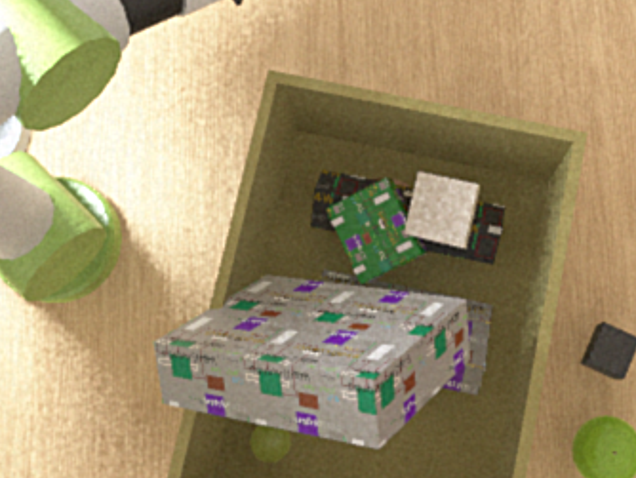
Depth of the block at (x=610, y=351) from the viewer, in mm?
About 1004 millimetres.
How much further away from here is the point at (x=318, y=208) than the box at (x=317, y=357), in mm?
About 249 millimetres.
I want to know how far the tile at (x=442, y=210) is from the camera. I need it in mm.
It's about 967 millimetres away.
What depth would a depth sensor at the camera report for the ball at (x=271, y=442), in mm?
About 1021 millimetres from the camera.
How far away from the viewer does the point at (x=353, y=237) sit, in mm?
Approximately 1009 millimetres.
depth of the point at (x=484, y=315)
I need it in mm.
The depth is 1022 millimetres.
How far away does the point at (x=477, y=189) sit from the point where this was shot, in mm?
954 millimetres.
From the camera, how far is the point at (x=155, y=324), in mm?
Close to 1094 millimetres.
